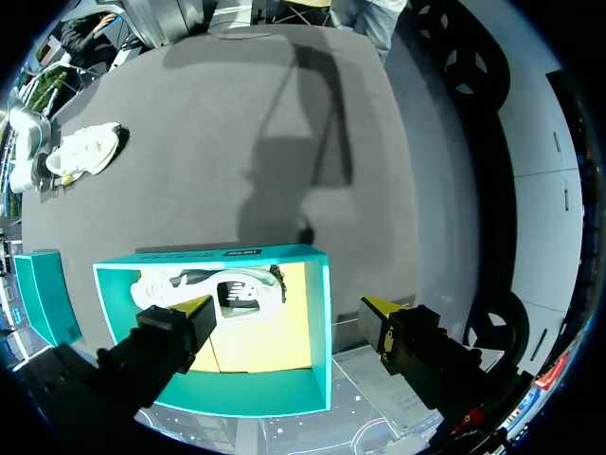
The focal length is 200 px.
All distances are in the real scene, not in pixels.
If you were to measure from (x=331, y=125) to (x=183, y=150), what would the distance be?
1.025ft

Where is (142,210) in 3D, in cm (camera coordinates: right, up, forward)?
(-32.4, 3.4, 33.1)

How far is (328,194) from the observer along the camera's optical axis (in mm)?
380

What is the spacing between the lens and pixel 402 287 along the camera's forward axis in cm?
40.9

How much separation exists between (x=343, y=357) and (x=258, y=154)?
18.99 inches

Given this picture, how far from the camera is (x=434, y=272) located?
3.909ft

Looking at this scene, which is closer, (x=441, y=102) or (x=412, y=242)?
(x=412, y=242)

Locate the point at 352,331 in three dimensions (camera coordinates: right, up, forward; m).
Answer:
(0.127, -0.235, 0.395)

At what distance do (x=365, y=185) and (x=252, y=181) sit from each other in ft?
0.746

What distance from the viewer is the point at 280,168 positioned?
36.8 cm

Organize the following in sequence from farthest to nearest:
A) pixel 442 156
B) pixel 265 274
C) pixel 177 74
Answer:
pixel 442 156 → pixel 177 74 → pixel 265 274

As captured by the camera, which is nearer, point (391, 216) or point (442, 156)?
point (391, 216)

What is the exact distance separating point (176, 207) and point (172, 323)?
0.344 m

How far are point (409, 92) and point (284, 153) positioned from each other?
1611 millimetres

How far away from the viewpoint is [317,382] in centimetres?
31.6

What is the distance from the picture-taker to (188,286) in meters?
0.261

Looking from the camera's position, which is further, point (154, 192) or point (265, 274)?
point (154, 192)

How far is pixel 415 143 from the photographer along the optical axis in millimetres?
1181

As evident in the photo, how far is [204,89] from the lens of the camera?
1.115ft

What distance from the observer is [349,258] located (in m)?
0.389

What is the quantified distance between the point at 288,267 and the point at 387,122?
0.401m

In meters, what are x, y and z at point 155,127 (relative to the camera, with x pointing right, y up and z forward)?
(-0.316, 0.224, 0.328)

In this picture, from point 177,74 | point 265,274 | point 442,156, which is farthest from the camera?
point 442,156
